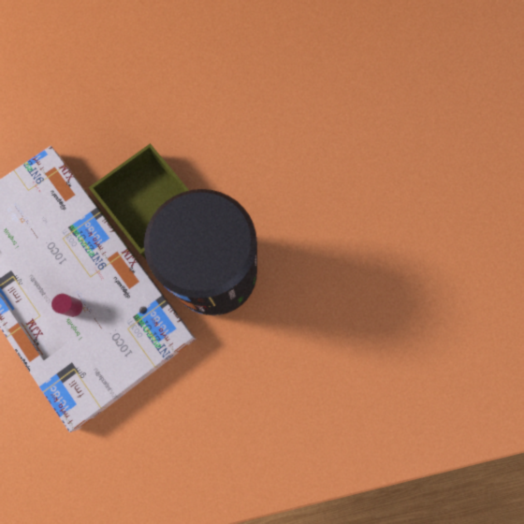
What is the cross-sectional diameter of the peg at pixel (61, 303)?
1.5 cm
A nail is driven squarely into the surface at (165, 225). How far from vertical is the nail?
0°
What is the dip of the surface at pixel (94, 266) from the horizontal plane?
0°
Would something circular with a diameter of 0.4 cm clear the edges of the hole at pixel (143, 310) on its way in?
Yes
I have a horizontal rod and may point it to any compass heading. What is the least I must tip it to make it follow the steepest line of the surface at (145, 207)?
0°
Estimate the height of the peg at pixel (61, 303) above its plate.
2.5 cm
